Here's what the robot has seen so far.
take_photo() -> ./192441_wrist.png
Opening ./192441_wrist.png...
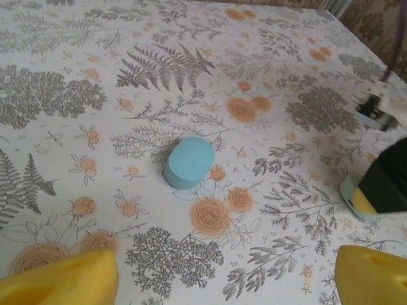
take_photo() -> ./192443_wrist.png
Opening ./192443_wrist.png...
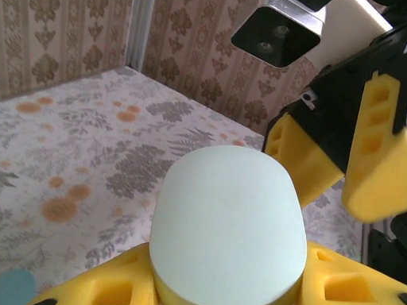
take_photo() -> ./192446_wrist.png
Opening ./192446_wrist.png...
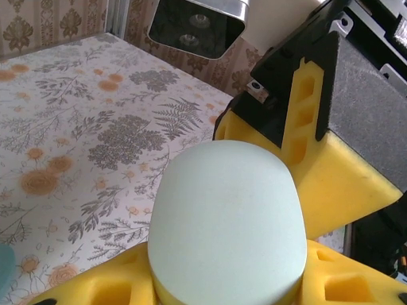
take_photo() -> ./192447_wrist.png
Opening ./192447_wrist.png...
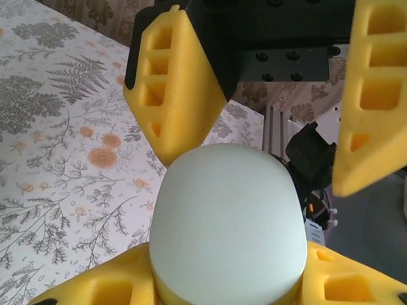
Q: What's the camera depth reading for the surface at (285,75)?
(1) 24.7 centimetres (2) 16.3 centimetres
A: (2) 16.3 centimetres
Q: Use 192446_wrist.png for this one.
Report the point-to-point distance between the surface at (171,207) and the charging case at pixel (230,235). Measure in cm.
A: 1.7 centimetres
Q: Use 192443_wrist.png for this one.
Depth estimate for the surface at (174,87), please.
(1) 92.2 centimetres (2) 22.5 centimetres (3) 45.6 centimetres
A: (1) 92.2 centimetres
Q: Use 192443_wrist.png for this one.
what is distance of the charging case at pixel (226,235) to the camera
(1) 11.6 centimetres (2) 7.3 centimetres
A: (2) 7.3 centimetres
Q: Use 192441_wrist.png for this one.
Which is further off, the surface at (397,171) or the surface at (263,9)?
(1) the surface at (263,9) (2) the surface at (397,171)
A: (1) the surface at (263,9)
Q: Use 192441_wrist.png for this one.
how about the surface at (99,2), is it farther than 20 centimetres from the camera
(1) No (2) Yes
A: (2) Yes
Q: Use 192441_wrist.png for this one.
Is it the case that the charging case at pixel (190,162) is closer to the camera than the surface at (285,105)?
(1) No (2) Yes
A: (2) Yes
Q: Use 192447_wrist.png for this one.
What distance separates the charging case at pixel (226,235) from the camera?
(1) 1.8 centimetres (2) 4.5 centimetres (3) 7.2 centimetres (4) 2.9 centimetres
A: (3) 7.2 centimetres
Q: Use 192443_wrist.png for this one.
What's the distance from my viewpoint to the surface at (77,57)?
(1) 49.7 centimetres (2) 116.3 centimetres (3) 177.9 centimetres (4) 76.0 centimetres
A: (4) 76.0 centimetres
